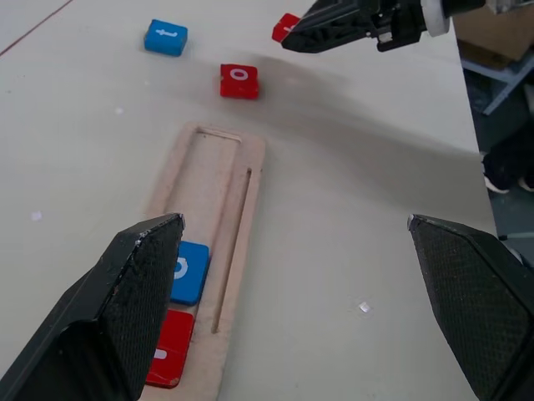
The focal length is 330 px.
Q1. Judging by the image, how wide do you think the blue block at (165,38) is, in millimeters?
A1. ~32 millimetres

Q2. Which is the far one, the wooden tray at (209,183) or the blue block at (165,38)?
A2. the blue block

